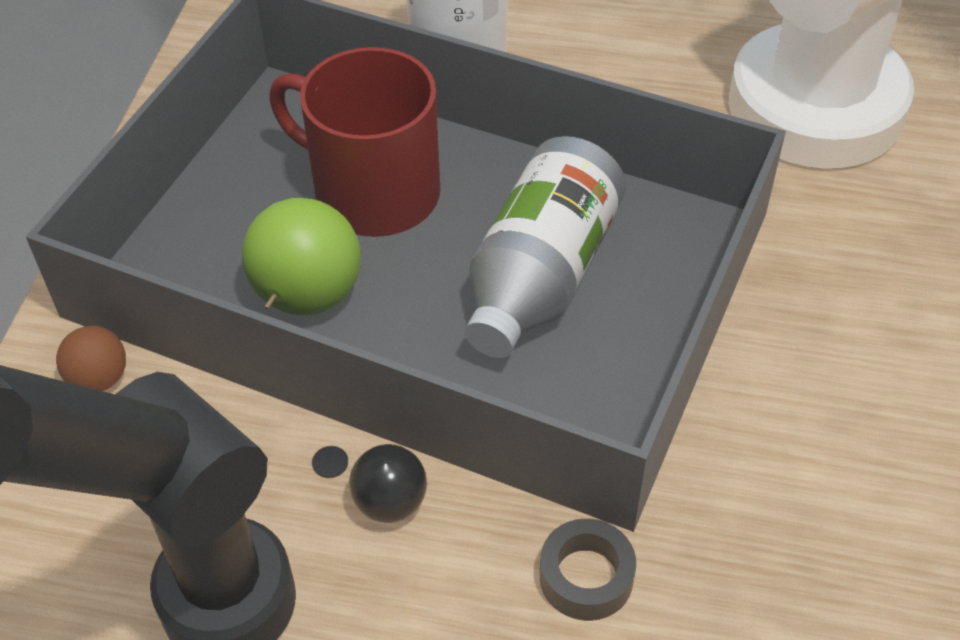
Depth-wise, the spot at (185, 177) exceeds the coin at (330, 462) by 14.1 cm.
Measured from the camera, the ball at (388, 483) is 68.8 cm away.
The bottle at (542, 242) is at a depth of 75.9 cm.
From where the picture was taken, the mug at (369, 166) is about 79.7 cm away.
